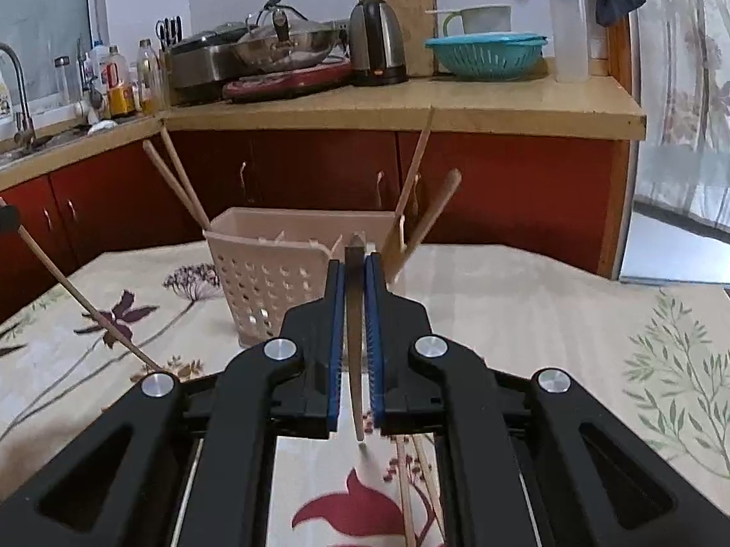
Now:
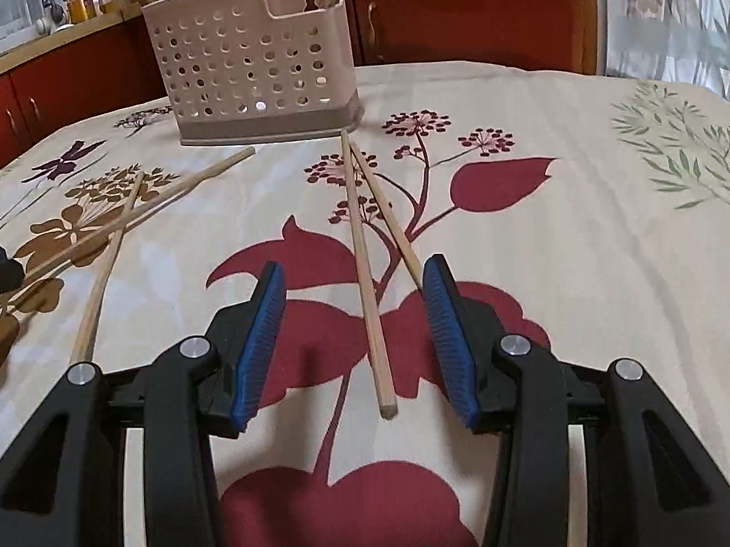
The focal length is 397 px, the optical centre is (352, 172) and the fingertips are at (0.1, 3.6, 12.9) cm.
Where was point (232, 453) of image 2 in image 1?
out of view
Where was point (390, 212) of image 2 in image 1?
[429, 476]
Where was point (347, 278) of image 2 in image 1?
[397, 531]
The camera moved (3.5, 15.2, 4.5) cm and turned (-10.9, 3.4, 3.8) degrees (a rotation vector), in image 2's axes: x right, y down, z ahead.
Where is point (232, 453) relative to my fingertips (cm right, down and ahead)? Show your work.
Same point in image 1: out of view, so can't triangulate
Depth by eye ≈ 11.0 cm
Right of the camera ≈ -4.3 cm
Down from the camera ≈ 10.0 cm
Offset = (right, down, depth) - fingertips = (-4.3, 10.0, 11.0) - (0.1, 3.6, 12.9) = (-4.4, 6.4, -1.9) cm
Would the fingertips close on that exact spot? no
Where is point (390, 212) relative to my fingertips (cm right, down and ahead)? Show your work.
Same point in image 1: (429, 476)
Lens distortion: too large to triangulate
Depth by eye ≈ 22.3 cm
Right of the camera = (x - centre x) · depth / focal length = (390 - 352) · 22.3 / 397 = 2.1 cm
Down from the camera = (y - centre y) · depth / focal length = (212 - 172) · 22.3 / 397 = 2.2 cm
Offset = (right, down, depth) - fingertips = (2.1, 2.2, 22.3) - (0.1, 3.6, 12.9) = (2.0, -1.4, 9.4) cm
Would the fingertips close on that exact spot? no
